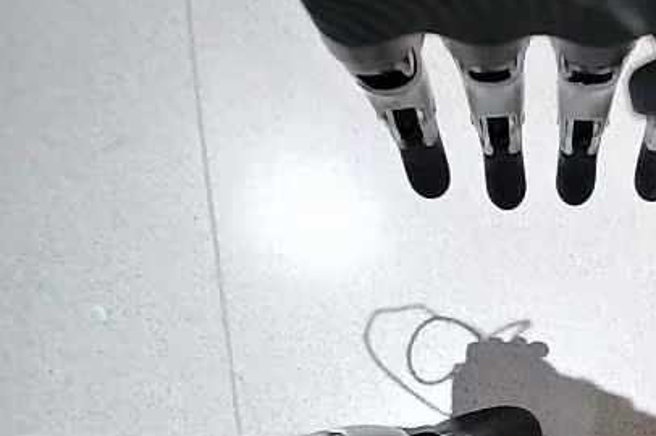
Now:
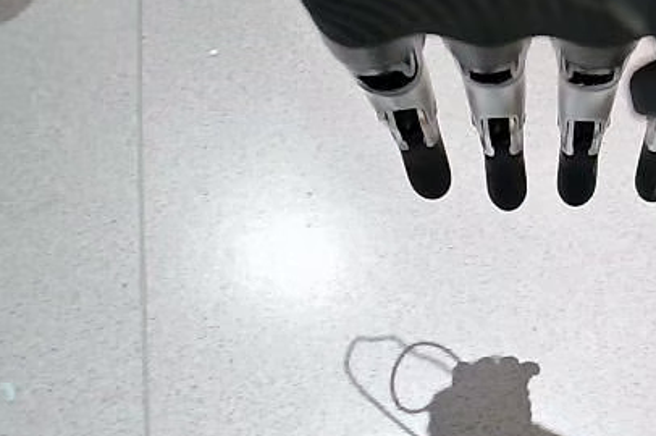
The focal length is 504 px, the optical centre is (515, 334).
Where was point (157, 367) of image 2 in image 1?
[232, 290]
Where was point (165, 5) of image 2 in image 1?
out of view
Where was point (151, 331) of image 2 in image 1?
[223, 259]
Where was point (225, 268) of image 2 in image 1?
[284, 201]
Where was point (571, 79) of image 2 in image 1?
on the gripper
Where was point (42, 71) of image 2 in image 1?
[99, 19]
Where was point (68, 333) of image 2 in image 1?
[149, 261]
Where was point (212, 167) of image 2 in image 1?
[265, 106]
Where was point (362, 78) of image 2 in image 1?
on the gripper
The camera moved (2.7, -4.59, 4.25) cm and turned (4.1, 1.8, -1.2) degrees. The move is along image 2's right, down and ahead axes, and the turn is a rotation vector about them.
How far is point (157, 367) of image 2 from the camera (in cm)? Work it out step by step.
Match in image 1: (232, 290)
Lens distortion: small
Corrected for the turn = (232, 290) rotated by (-4.1, -1.8, 1.2) degrees = (213, 320)
Parallax in x = 213 - 157 = 56 px
Pixels from centre = 213 - 515 = -302 px
Depth = (focal length * move right - pixels from centre * move ahead) / parallax = (504 * 2.7 - (-302) * 4.25) / 56 = (1360.8 - (-1283.5)) / 56 = 2644.3 / 56 = 47.2 cm
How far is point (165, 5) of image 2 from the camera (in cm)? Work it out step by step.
Match in image 1: out of view, so can't triangulate
Depth ~ 60.5 cm
